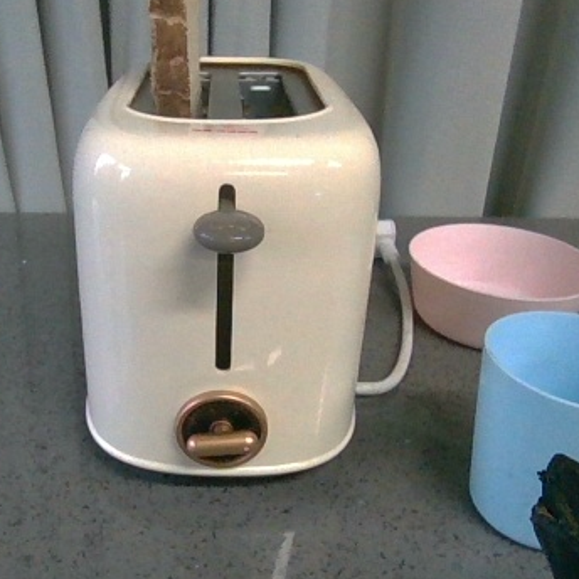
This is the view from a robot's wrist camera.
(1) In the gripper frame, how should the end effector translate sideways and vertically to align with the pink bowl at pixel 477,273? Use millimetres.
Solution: right: 205 and down: 147
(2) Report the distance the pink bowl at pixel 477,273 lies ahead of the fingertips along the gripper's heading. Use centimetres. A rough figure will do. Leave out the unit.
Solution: 37
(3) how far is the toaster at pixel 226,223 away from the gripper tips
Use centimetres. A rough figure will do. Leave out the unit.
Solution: 14
